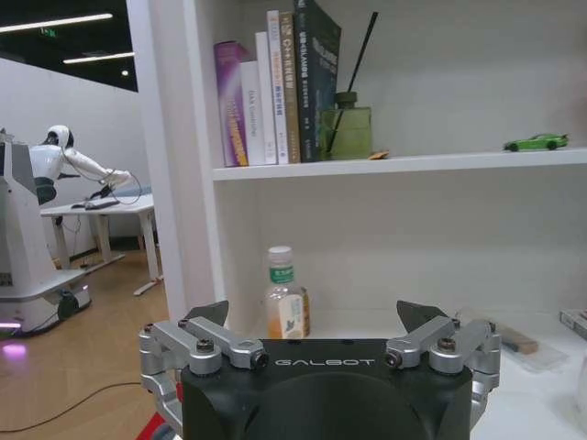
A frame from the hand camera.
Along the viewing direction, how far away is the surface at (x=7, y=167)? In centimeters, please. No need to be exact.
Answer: 220cm
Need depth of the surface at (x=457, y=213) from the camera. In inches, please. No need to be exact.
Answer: 30in
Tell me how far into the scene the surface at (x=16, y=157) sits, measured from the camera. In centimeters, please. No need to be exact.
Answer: 226cm
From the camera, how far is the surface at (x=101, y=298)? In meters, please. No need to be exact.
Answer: 2.97m
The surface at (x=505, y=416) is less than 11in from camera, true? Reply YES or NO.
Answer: NO
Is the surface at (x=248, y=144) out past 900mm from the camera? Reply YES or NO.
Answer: NO
